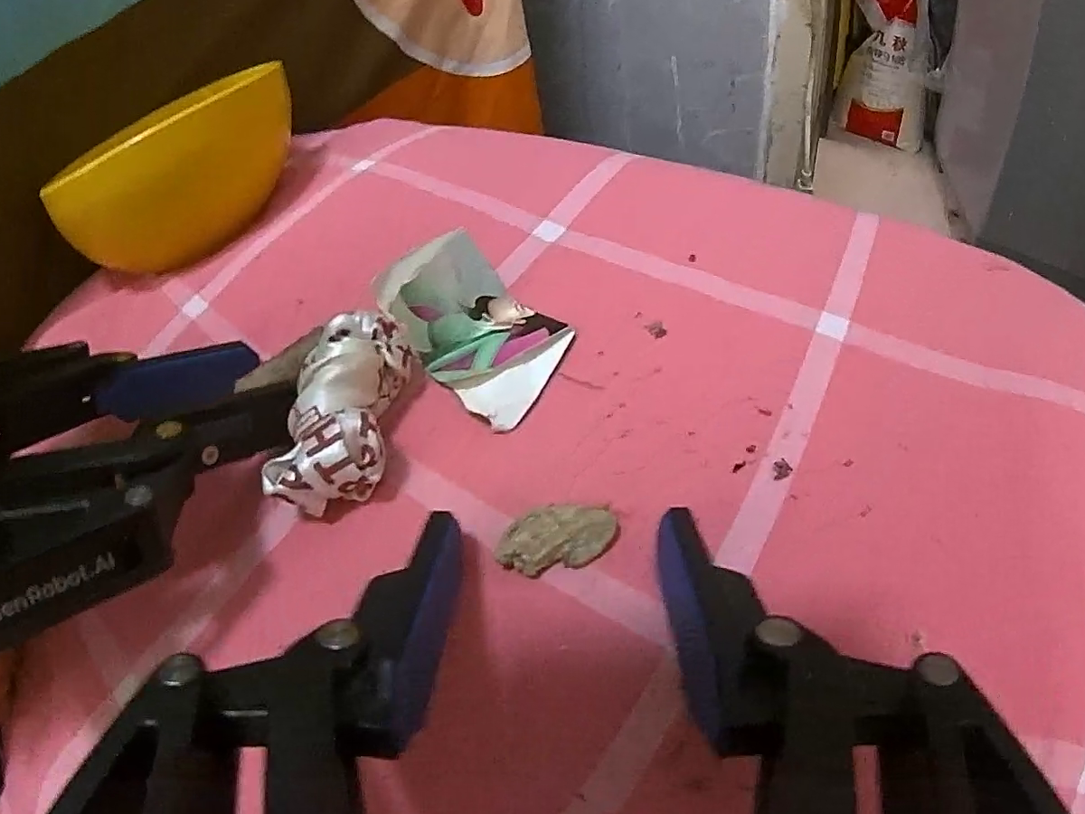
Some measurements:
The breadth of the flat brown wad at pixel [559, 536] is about 1.5cm.
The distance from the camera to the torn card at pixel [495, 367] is 15.7cm.
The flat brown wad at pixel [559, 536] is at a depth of 12.2cm.
